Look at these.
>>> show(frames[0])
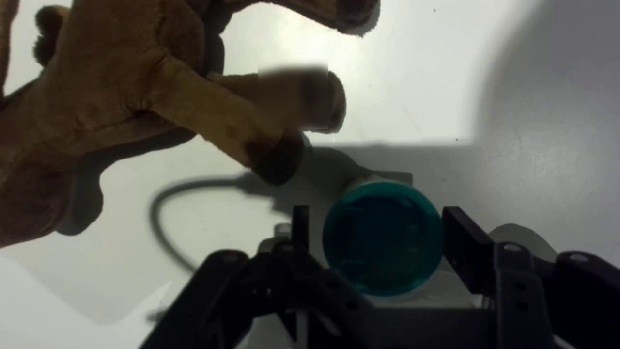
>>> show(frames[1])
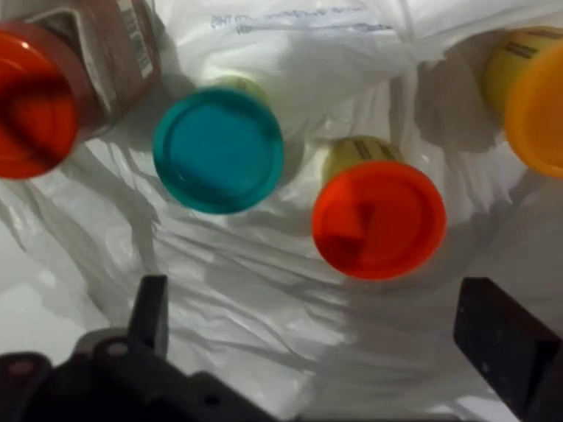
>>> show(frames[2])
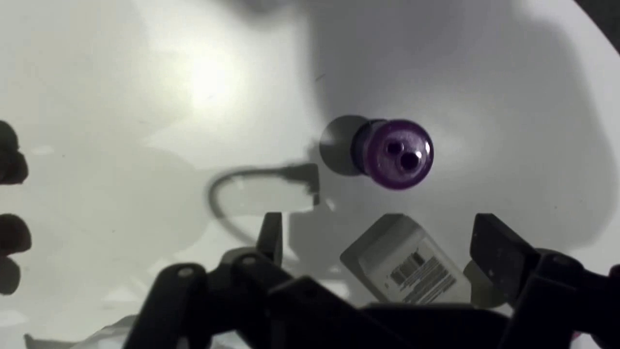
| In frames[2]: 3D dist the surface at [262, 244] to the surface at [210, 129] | 6.7 inches |
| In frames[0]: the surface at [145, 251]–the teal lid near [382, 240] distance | 6.0 inches |
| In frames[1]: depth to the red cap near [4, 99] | 5.4 inches |
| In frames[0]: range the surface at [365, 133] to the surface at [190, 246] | 5.0 inches |
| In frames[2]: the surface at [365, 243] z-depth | 11.8 inches |
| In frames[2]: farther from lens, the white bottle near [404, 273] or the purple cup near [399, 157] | the white bottle |
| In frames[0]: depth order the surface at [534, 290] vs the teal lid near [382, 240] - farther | the teal lid near [382, 240] |
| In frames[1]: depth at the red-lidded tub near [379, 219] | 8.2 inches |
